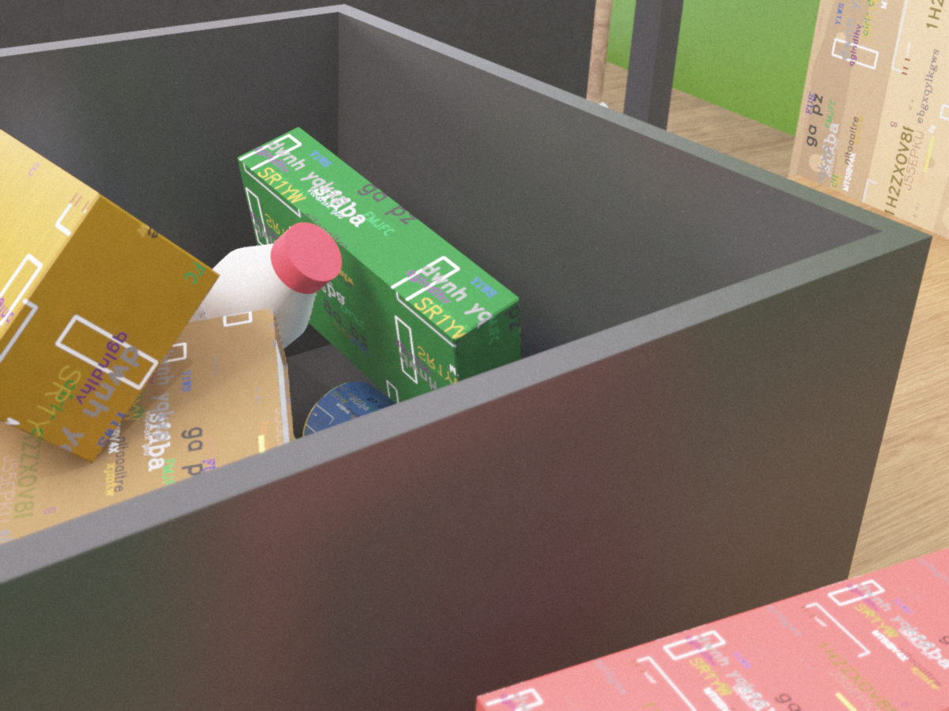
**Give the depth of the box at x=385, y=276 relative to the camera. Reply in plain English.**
Close to 58.6 cm.

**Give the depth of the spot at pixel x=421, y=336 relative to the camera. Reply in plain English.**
Close to 58.2 cm.

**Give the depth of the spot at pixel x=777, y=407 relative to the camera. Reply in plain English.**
Close to 46.0 cm.

